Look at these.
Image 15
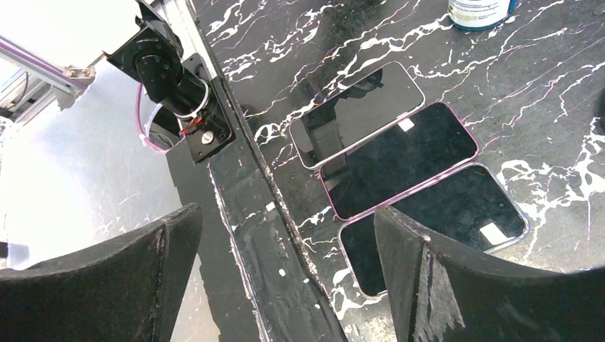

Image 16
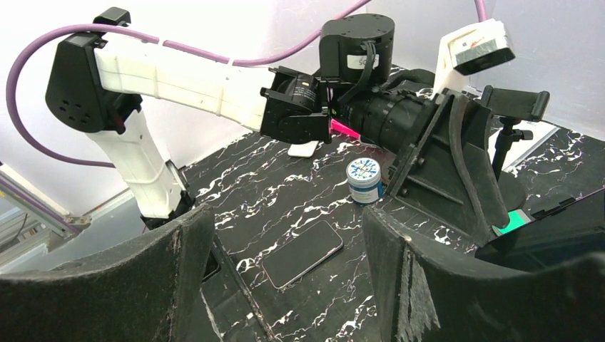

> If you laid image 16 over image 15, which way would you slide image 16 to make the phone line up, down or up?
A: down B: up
B
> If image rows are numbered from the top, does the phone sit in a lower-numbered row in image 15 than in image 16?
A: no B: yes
B
